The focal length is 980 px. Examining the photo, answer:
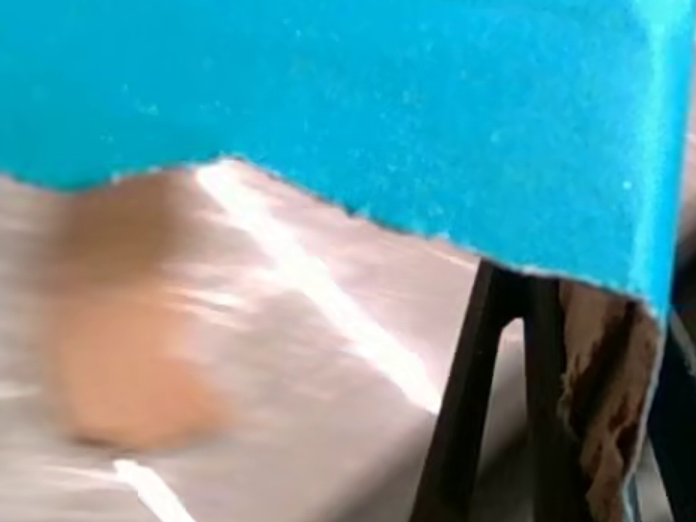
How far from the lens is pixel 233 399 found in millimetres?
385

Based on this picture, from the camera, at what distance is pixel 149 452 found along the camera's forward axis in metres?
0.355

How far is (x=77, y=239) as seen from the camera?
1.344ft

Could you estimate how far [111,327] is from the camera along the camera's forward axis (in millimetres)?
386

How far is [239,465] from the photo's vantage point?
36.6 cm

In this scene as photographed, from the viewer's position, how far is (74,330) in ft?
1.239
